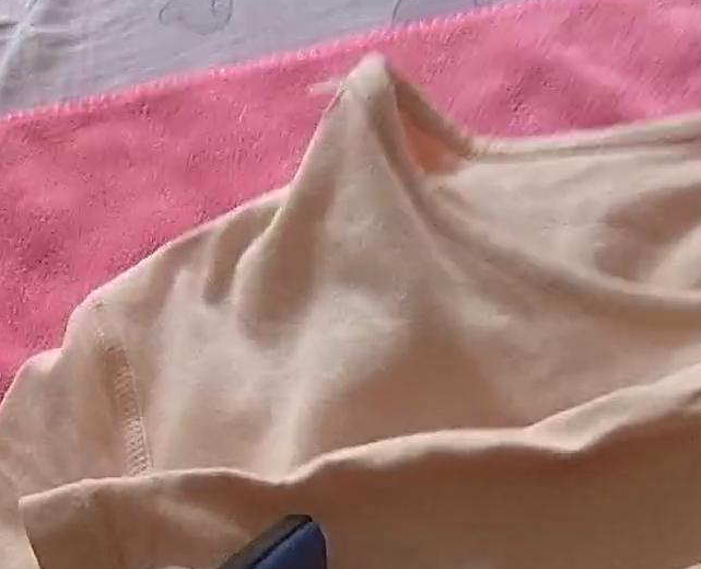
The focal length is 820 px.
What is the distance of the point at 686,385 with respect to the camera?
17.1cm

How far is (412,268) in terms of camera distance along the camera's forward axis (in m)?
0.192

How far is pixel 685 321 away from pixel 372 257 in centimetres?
8.1

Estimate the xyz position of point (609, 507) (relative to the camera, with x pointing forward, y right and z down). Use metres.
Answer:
(0.163, 0.054, 0.048)

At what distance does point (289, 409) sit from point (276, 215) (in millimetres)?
51

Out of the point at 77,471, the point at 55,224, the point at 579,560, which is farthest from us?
the point at 55,224

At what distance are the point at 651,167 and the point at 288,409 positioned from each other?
0.402 feet

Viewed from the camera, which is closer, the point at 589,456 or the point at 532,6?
the point at 589,456

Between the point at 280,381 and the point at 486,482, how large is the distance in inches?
2.24

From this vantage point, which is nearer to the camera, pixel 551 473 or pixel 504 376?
pixel 551 473

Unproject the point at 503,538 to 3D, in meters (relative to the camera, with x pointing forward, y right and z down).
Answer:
(0.163, 0.031, 0.053)

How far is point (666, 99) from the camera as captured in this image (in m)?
0.242

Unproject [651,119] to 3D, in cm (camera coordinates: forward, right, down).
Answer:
(23.1, 8.9, -5.1)

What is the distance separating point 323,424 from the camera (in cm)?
18.5

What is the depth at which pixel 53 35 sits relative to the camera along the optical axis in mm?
289

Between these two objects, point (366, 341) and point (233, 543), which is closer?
point (233, 543)

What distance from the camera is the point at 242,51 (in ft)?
0.897

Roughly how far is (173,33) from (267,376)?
14.8 cm

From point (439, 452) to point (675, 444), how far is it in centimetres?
5.2

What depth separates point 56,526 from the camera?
0.165 meters

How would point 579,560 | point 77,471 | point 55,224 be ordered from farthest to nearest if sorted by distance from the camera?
1. point 55,224
2. point 77,471
3. point 579,560

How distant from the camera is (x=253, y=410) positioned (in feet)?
0.635

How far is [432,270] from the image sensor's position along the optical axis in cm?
19.3
